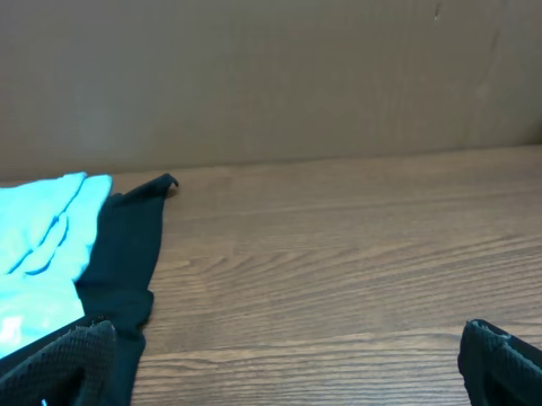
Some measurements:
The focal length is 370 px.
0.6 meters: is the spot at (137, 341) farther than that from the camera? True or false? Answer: False
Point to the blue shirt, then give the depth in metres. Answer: (6, 259), 0.385 meters
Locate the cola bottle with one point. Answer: I can't see the cola bottle here.
